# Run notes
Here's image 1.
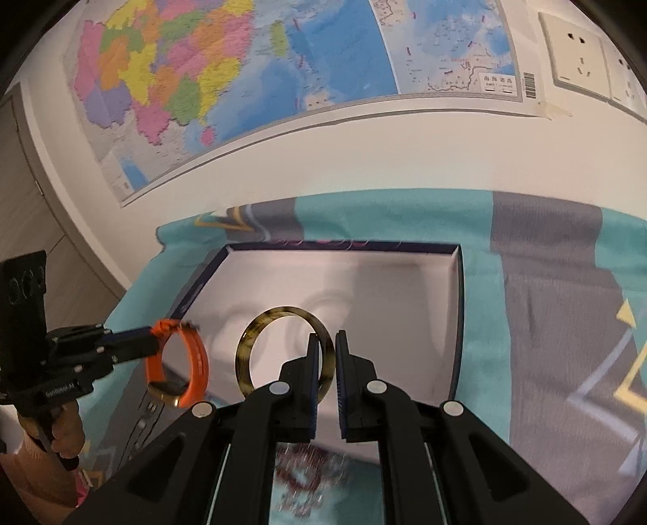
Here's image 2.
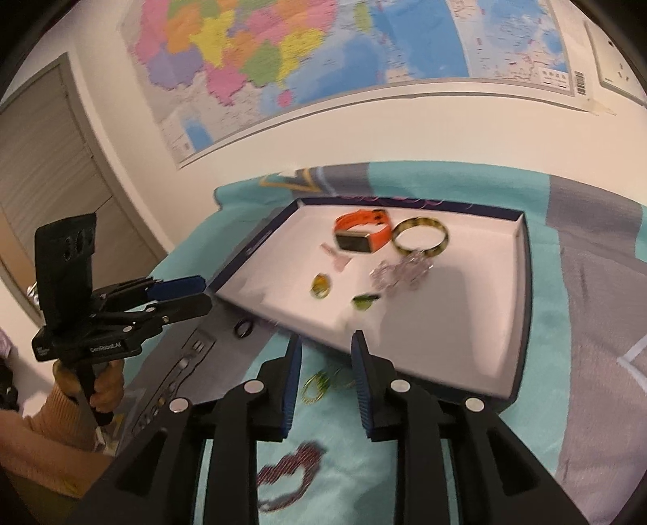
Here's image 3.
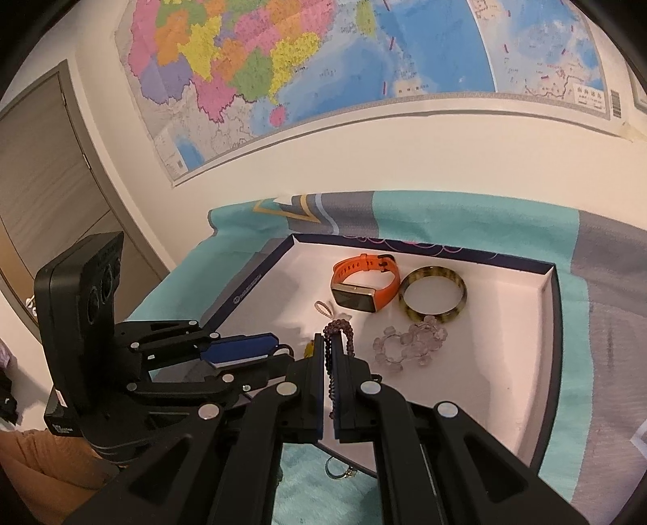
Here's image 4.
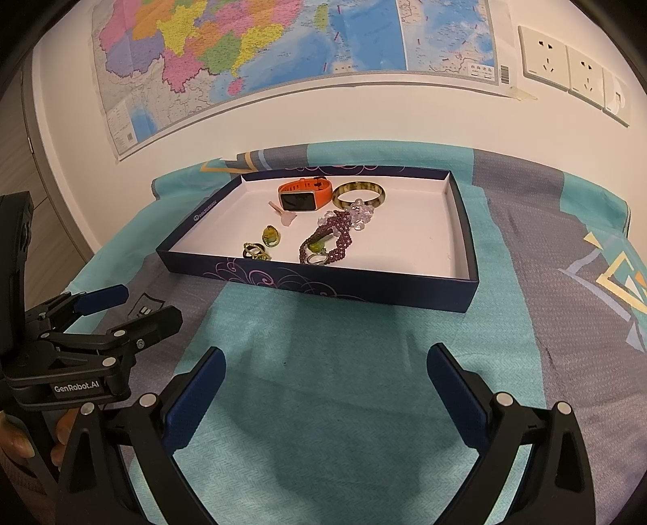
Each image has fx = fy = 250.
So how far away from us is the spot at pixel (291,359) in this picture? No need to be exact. 15 centimeters
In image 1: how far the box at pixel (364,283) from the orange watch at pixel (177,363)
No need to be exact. 22 centimeters
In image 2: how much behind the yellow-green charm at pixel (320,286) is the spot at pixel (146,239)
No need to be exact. 93 centimeters
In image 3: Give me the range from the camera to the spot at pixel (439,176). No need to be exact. 24 centimeters
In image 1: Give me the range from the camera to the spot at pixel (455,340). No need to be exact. 16 centimeters
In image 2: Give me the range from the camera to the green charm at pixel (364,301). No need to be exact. 21 centimeters
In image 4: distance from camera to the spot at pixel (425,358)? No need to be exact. 14 centimeters
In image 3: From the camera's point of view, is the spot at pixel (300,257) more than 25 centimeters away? yes
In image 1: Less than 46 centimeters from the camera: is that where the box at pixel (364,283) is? yes
